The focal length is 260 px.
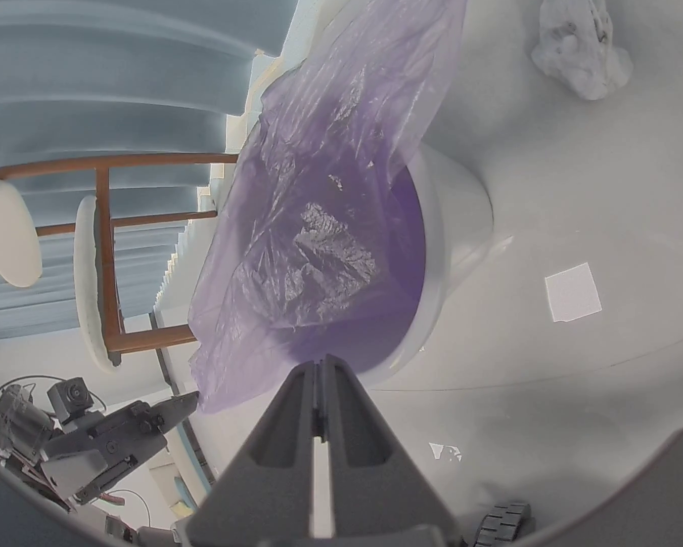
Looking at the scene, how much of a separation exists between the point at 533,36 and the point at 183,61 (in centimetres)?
64.8

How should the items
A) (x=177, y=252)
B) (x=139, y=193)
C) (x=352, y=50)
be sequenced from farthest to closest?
(x=177, y=252)
(x=139, y=193)
(x=352, y=50)

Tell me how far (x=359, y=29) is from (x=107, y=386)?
4.194 meters

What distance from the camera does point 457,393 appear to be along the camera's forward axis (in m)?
0.382

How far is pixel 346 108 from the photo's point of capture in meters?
0.118

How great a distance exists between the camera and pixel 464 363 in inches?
14.38

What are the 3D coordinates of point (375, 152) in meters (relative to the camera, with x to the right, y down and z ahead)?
(0.017, -0.056, 0.114)

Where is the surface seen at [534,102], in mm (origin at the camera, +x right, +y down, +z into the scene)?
(227, -184, 221)

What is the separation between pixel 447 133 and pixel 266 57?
534mm

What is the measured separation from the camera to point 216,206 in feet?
2.853

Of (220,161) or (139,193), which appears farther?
(139,193)

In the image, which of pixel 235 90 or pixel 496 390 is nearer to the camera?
pixel 496 390

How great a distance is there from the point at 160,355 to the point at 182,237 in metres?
2.780

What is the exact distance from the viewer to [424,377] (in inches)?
16.47

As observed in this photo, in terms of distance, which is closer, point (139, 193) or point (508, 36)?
point (508, 36)

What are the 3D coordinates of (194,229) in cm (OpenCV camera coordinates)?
(-67.8, -18.7, 108.6)

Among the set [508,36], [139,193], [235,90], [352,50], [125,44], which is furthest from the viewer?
[139,193]

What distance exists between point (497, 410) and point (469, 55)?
48.7 centimetres

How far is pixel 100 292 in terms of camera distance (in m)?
0.357

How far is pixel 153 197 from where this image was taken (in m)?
0.757

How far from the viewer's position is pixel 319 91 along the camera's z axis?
0.123 m

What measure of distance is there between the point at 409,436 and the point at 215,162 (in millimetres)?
742

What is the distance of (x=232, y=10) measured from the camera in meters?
0.310
